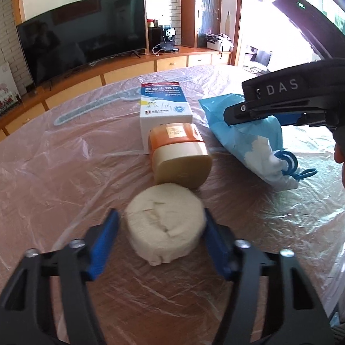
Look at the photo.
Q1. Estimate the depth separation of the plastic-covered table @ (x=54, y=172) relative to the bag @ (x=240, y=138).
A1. approximately 2.3 centimetres

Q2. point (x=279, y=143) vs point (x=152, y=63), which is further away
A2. point (x=152, y=63)

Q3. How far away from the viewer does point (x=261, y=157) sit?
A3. approximately 10.7 centimetres

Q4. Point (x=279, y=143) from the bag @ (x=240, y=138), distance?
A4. approximately 3.7 centimetres

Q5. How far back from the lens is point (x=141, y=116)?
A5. approximately 12.7 centimetres

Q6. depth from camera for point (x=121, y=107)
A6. approximately 21.2 centimetres

